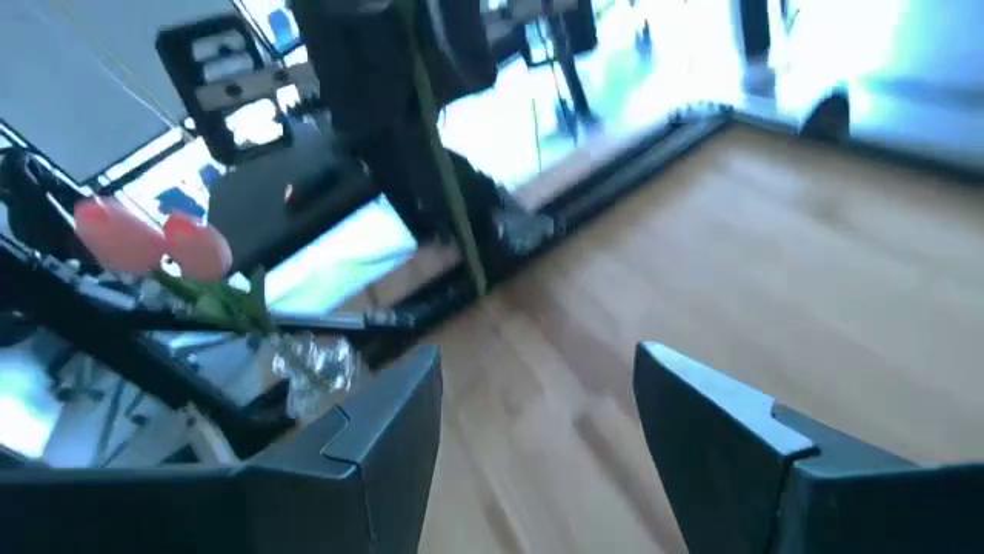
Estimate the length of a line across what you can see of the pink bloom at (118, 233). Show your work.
Actual span ≈ 3.0 cm
Endpoints: (99, 260), (132, 214)
Span in the image = sqrt((132 - 99)^2 + (260 - 214)^2) = 57 px
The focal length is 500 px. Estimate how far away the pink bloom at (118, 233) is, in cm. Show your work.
Depth = focal length * actual span / span in the image = 500 * 3.0 / 57 = 26.3 cm
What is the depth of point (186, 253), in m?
0.290
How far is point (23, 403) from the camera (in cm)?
270.2
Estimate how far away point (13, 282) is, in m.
0.417
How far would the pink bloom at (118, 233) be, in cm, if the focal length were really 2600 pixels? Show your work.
Depth = focal length * actual span / span in the image = 2600 * 3.0 / 57 = 136.8 cm
